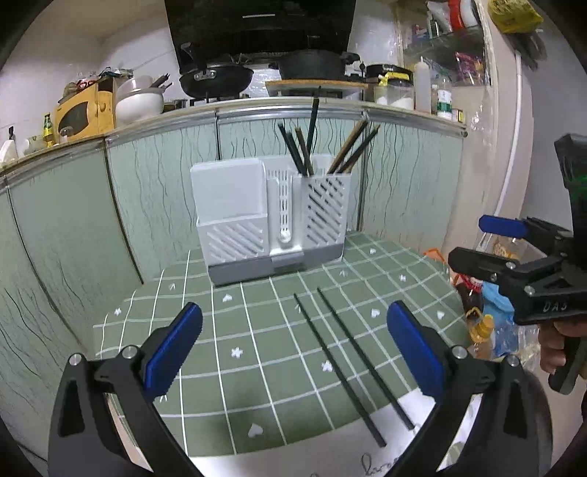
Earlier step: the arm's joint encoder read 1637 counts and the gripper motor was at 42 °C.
Operator: For this image, is the camera closer to the green checked mat at <257, 330> or not, when compared with the white slotted utensil holder at <272, 217>? (Y/N)
Robot: Y.
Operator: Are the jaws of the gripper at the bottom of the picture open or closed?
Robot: Open
Operator: Checking: how far is pixel <387, 298> from my camera right now? Use mm.
Robot: 320
Operator: Give me the depth of pixel <331, 182>. Use mm.
Robot: 328
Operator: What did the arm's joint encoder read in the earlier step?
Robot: The joint encoder read 1637 counts.
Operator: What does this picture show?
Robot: A black gripper with blue pads reaches over a green checked mat where two dark sticks lie in front of a white holder with more sticks, with cookware on a counter behind and another gripper at the right.
Operator: Could you estimate how far the wok at <217, 79> is from the camera? Use mm.
Robot: 654
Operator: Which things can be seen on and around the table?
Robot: There is a green checked mat, a white slotted holder with dark sticks, two loose dark sticks, black pans, a yellow appliance, bottles and black gripper arms with blue parts.
